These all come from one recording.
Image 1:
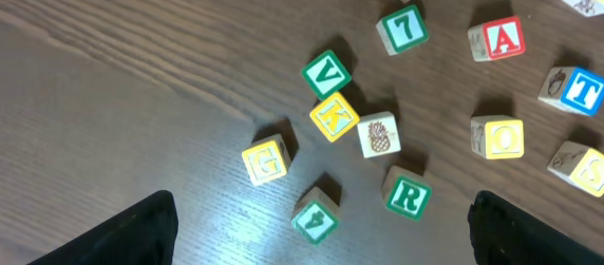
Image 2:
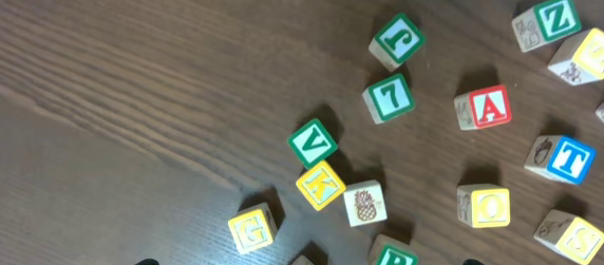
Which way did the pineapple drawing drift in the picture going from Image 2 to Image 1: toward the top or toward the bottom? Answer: Toward the top.
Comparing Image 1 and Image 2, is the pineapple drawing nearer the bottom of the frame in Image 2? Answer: Yes.
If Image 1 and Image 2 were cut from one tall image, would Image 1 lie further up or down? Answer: Down.
